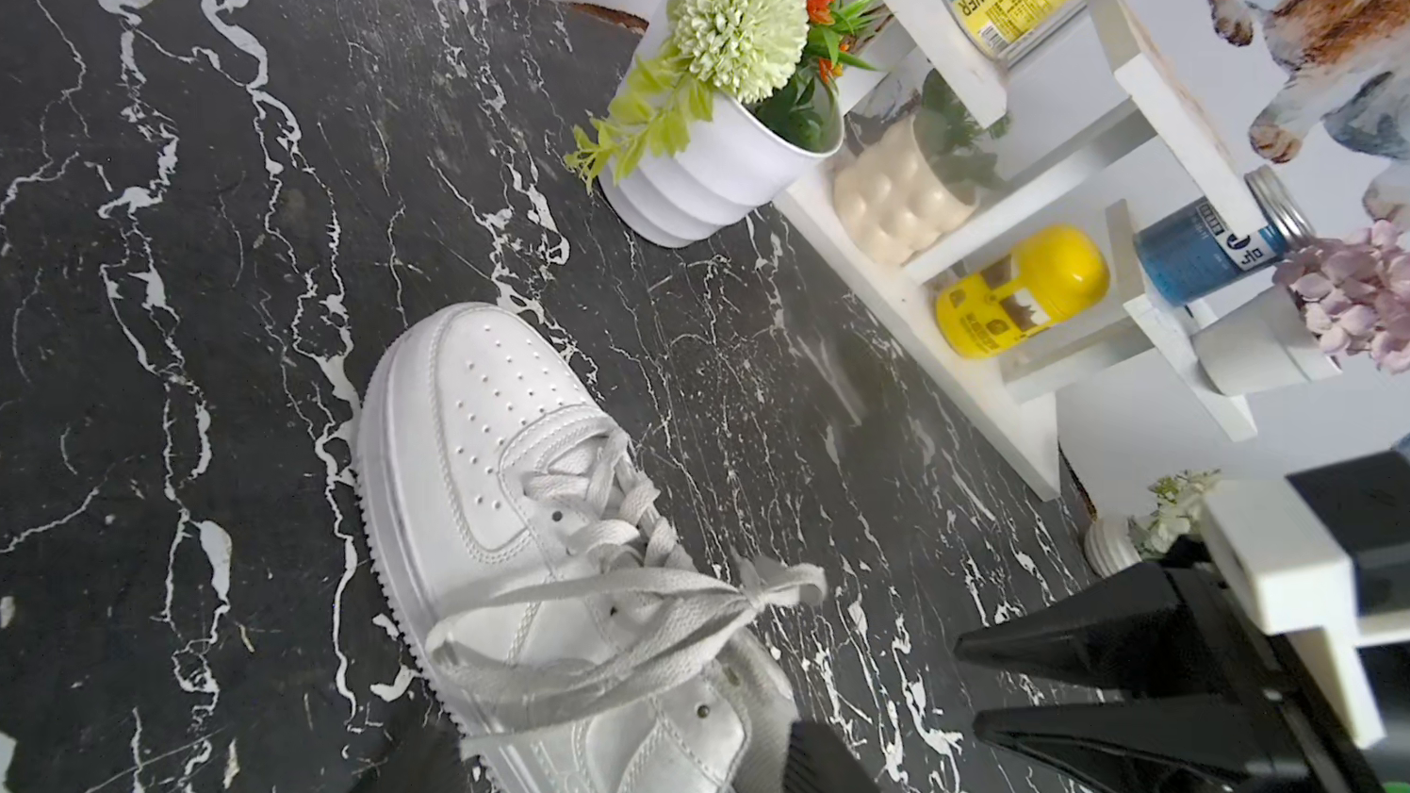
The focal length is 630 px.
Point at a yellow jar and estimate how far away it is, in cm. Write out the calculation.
Position in the image: (1041, 284)
Endpoints: (1002, 257), (1042, 331)
Size in the image = √((1042 - 1002)² + (331 - 257)²) = 84 px
Real size ≈ 6.7 cm
Depth = focal length × real size / size in the image = 630 × 6.7 / 84 = 50.2 cm
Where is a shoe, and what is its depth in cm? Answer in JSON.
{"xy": [596, 669], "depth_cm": 19.8}
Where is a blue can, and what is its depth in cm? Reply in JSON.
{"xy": [1192, 256], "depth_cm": 46.4}
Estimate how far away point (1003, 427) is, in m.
0.592
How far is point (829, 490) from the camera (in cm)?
42.8
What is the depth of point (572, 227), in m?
0.385
